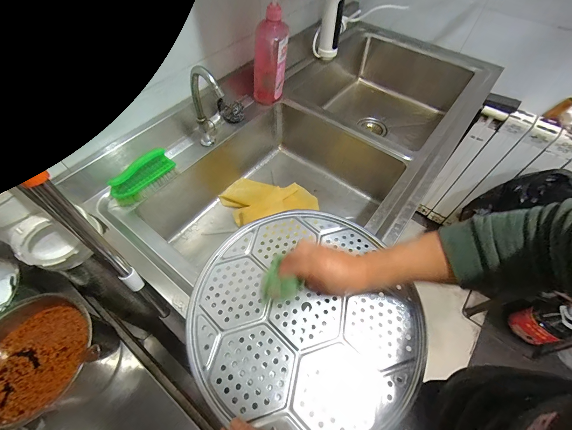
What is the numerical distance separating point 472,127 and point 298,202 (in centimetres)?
79.1

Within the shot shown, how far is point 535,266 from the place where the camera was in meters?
0.304

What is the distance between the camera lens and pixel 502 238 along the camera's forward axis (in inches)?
12.59

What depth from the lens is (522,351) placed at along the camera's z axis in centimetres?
120.6

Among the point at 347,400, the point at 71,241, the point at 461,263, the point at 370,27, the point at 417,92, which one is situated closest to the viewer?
the point at 461,263

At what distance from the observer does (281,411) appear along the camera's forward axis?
1.219 feet

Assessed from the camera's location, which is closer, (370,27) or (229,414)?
(229,414)

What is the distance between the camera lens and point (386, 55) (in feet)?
3.549

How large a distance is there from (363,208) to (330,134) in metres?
0.233

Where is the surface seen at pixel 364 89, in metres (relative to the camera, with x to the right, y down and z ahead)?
(0.330, -0.526, 1.120)

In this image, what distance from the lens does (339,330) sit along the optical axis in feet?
1.420

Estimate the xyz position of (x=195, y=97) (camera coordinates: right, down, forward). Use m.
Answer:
(-0.197, -0.255, 0.579)

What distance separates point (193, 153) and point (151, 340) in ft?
1.853

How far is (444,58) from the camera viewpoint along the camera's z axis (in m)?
0.937

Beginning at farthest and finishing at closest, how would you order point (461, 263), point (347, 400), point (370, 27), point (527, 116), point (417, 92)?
1. point (417, 92)
2. point (370, 27)
3. point (527, 116)
4. point (347, 400)
5. point (461, 263)

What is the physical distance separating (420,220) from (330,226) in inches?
49.23

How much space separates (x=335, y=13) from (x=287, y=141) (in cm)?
38.6

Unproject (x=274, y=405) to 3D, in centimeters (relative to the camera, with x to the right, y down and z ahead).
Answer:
(-1.6, 26.7, 37.4)

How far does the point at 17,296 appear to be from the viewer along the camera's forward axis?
0.479 m

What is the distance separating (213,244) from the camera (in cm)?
72.2

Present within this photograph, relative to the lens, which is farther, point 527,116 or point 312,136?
point 527,116

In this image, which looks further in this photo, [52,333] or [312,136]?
[312,136]

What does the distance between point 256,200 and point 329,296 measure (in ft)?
1.262
